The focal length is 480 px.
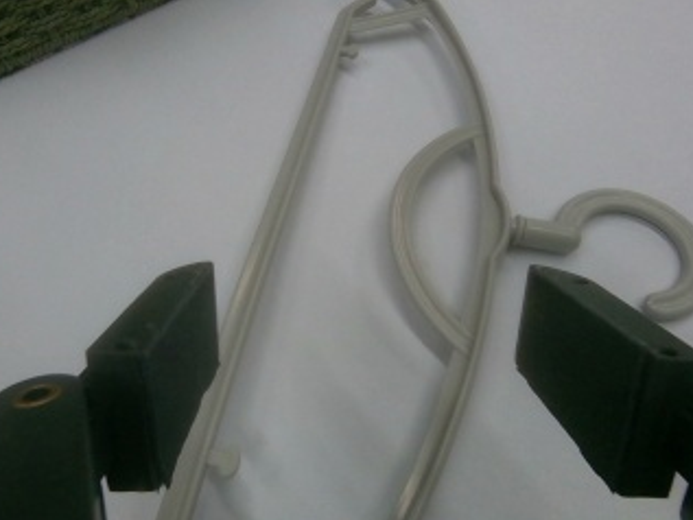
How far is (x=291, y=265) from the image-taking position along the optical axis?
20.9 cm

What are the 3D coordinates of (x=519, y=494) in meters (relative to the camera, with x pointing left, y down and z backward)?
(-0.057, 0.078, -0.160)

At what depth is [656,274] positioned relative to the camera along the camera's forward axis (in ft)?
0.67

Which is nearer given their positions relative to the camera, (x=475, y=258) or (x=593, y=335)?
(x=593, y=335)

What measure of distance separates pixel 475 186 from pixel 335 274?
0.08 metres

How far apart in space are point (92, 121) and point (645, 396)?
0.28 metres

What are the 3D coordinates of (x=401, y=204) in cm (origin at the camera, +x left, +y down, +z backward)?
(-2.4, -2.5, -21.2)

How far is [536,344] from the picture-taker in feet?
0.32

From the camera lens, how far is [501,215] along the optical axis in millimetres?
209

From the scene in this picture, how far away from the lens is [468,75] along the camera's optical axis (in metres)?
0.26

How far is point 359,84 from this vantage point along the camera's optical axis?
0.27 m

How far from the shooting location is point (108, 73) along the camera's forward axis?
0.932 ft

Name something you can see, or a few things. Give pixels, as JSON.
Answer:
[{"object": "hanger", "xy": [527, 230]}]

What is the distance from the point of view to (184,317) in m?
0.08

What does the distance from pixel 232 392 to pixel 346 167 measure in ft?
0.40

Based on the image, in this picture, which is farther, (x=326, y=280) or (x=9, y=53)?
(x=9, y=53)

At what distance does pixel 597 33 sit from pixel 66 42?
33.3 centimetres

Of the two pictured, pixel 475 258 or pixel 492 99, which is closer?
pixel 475 258
